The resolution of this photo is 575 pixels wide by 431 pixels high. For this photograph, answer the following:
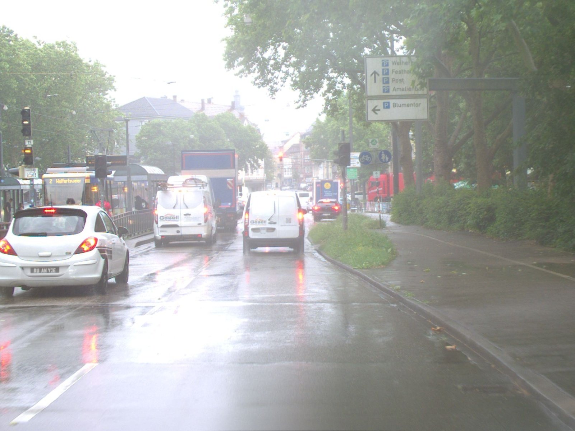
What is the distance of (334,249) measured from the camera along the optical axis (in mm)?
34852

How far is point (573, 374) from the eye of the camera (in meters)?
10.1

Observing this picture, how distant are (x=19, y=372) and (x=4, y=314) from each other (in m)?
0.90

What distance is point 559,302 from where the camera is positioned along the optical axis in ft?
52.1

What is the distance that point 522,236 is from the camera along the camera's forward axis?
1335 inches

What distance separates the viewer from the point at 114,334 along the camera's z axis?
18.7 metres

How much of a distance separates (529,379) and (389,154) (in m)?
42.7

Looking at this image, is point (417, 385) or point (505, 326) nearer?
point (505, 326)

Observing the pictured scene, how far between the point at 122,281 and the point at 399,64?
18890 mm

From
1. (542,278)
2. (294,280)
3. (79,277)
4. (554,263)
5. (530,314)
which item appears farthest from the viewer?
(294,280)

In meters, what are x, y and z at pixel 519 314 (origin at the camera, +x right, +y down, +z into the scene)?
(2.82, 1.19, 14.91)

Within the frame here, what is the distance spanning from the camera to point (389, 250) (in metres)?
26.8

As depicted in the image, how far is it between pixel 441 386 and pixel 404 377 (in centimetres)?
108

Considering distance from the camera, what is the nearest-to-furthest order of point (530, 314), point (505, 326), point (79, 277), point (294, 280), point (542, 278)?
point (505, 326) → point (530, 314) → point (79, 277) → point (542, 278) → point (294, 280)

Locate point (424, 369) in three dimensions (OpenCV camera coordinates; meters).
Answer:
(4.03, 4.49, 35.99)

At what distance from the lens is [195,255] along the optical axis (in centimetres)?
4134

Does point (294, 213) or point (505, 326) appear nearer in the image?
point (505, 326)

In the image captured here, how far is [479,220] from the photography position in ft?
136

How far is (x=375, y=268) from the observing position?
24.1m

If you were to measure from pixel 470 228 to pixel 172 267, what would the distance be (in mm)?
10637

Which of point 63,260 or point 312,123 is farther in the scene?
point 312,123

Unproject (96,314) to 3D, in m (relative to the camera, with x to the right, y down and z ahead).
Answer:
(-2.88, 1.48, 18.61)

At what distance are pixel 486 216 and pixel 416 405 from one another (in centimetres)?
719
